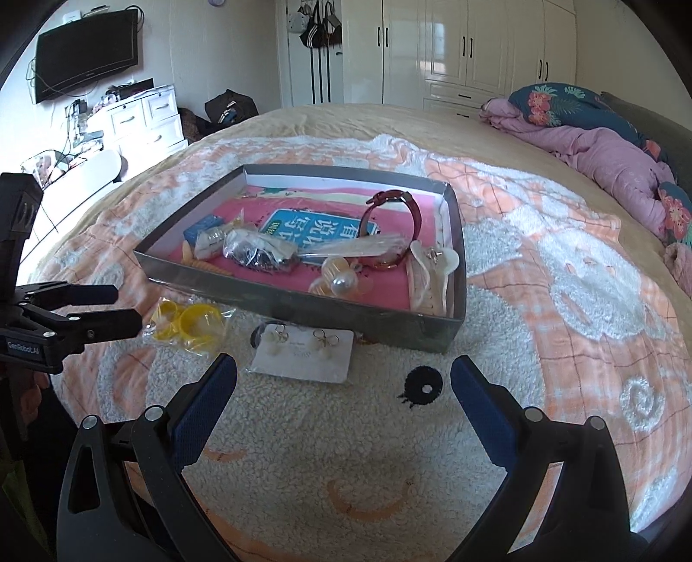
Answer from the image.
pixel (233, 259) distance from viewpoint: 232 millimeters
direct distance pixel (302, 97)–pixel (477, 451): 3713 millimeters
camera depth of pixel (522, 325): 174 millimeters
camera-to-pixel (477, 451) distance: 115 millimeters
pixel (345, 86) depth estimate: 2111 millimeters
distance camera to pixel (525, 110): 826 millimeters
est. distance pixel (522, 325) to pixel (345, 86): 2787 millimeters
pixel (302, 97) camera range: 2785 millimeters
